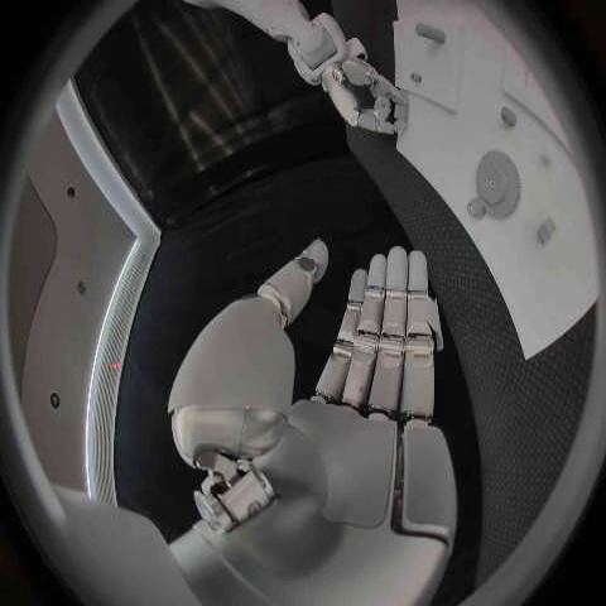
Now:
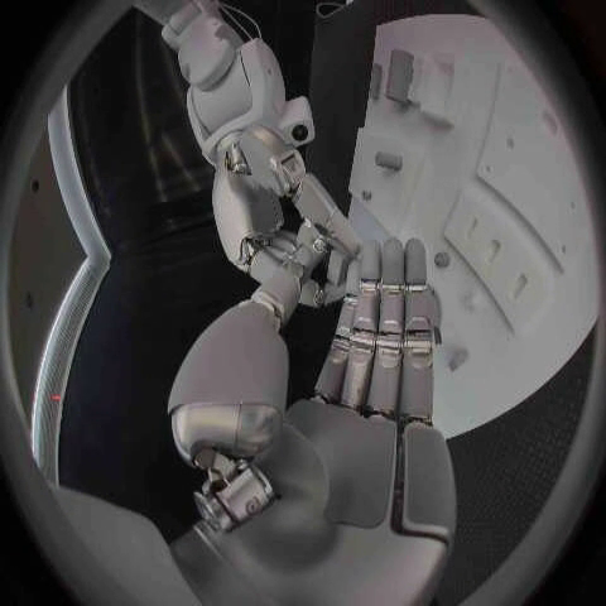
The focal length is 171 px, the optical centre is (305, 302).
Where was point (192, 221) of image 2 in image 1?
[230, 184]
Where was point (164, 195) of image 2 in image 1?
[201, 163]
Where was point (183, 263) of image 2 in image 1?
[228, 222]
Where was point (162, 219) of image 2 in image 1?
[201, 188]
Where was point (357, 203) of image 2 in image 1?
[406, 98]
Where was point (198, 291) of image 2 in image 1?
[245, 243]
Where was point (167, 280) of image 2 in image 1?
[213, 242]
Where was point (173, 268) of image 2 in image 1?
[218, 229]
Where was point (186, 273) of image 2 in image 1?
[231, 230]
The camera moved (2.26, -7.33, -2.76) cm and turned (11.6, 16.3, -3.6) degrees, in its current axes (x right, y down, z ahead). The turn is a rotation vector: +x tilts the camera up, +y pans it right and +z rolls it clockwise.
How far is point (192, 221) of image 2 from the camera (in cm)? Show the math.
Match in image 1: (230, 184)
Lens distortion: too large to triangulate
Estimated depth ≈ 129.7 cm
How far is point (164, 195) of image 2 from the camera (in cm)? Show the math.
Match in image 1: (201, 163)
Lens distortion: too large to triangulate
Estimated depth ≈ 106.2 cm
